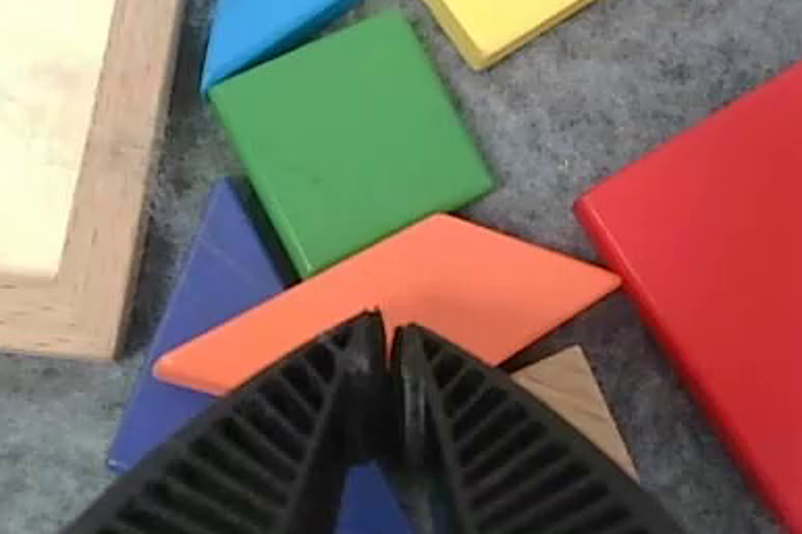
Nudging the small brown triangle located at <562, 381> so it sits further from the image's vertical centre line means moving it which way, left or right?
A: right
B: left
A: right

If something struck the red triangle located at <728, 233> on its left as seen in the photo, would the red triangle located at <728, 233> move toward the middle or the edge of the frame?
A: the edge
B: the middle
A: the edge

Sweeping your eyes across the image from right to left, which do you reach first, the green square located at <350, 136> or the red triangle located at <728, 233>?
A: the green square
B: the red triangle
B: the red triangle

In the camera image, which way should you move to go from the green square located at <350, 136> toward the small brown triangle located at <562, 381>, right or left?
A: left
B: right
B: right

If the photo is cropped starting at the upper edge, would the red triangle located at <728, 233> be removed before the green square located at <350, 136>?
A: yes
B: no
B: no

